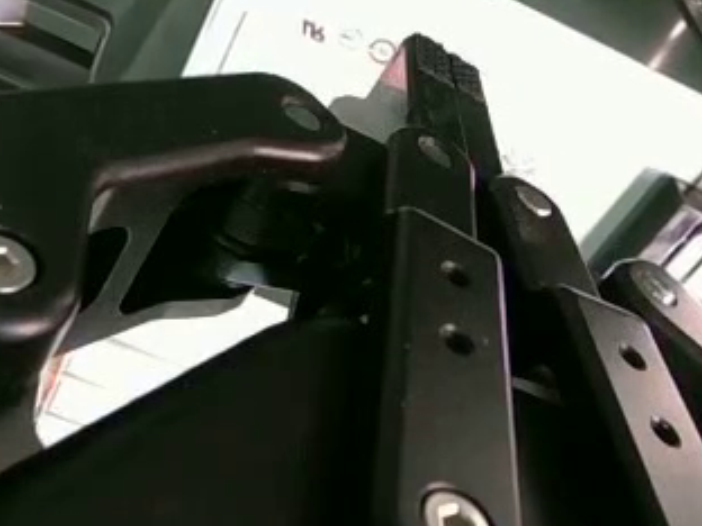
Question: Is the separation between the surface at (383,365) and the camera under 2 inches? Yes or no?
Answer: No.

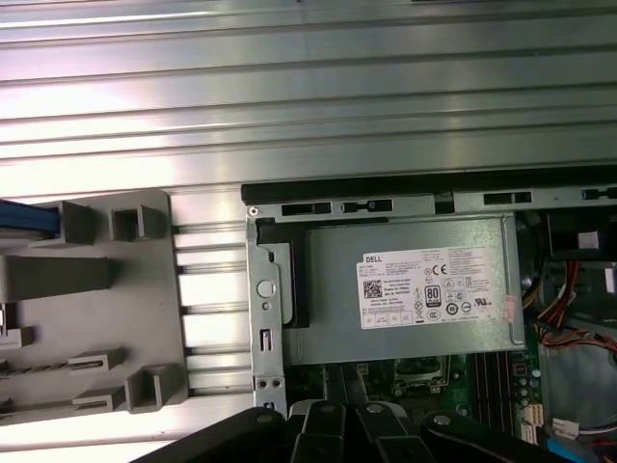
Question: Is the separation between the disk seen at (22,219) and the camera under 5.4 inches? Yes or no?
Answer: No.

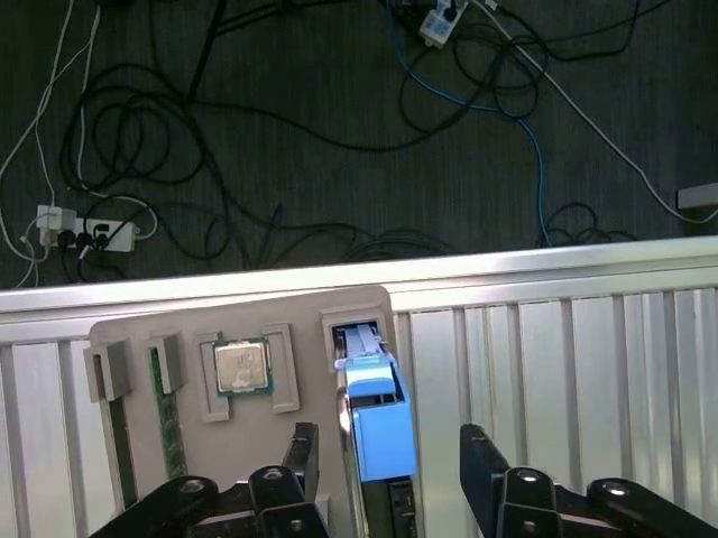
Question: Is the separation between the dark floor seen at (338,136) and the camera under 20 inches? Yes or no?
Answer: No.

